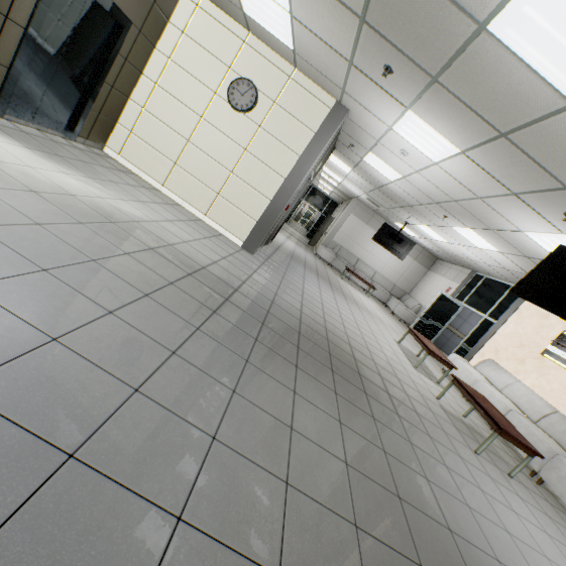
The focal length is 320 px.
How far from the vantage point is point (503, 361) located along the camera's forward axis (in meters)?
8.08

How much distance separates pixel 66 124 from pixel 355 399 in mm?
6230

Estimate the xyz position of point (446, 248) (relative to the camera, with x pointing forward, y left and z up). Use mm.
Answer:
(11686, -6039, 1239)

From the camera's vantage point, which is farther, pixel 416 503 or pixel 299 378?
pixel 299 378

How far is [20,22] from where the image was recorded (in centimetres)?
401

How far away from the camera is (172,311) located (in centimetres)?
275

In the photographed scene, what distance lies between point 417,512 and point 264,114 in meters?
6.38

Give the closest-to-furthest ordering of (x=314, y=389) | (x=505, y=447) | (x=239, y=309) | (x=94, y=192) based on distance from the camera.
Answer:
(x=314, y=389) → (x=239, y=309) → (x=94, y=192) → (x=505, y=447)

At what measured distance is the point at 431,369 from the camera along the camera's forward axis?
807 cm

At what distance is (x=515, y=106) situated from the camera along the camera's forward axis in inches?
122

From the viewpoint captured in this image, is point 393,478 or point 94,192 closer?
point 393,478

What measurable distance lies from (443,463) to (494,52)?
3985 millimetres

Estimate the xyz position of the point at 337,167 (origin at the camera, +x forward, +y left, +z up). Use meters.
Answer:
(11.73, -1.99, 4.12)

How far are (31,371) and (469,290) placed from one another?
12.9 m

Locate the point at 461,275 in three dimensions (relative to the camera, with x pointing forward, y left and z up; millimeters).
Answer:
(12627, -7163, 257)

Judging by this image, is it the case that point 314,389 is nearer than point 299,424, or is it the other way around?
point 299,424

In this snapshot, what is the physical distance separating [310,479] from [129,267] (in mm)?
2291

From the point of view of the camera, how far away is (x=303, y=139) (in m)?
6.24

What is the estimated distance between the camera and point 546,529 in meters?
3.55

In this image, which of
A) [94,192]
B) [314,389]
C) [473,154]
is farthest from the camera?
[473,154]

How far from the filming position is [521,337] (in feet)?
26.5

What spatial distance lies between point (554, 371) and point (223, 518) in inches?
322

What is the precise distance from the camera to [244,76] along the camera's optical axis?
6119mm
